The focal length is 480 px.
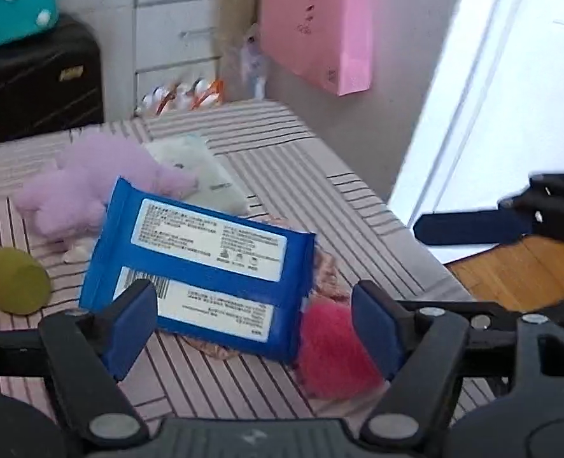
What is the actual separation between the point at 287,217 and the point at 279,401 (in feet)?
0.508

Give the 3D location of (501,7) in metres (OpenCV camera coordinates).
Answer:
(0.386, -0.369, 0.692)

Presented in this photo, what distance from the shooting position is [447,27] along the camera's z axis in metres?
0.695

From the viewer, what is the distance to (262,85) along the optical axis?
120.1 centimetres

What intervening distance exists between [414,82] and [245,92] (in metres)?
0.543

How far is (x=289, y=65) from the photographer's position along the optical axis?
98.4 cm

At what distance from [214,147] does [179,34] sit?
0.856 meters

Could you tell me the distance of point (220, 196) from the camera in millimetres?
347

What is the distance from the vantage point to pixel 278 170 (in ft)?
1.348

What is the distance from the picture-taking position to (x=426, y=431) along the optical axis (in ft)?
0.201

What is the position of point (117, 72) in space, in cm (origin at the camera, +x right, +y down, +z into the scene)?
(-41.7, -39.2, 110.9)

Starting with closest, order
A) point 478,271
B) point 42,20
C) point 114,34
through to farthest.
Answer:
point 42,20, point 114,34, point 478,271

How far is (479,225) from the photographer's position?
22.1cm

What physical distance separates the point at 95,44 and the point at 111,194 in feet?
2.243

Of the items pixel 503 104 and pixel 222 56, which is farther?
pixel 222 56

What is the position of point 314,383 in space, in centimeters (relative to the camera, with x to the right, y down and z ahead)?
(1.8, 8.5, 25.1)

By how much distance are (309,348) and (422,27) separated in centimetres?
67.4

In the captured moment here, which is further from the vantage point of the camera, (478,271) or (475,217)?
(478,271)

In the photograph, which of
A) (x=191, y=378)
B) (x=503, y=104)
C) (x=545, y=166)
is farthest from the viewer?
(x=545, y=166)

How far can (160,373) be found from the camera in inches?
10.15

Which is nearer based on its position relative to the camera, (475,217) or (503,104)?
(475,217)

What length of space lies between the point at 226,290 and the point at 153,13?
1.001m

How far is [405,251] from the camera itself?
36.5cm
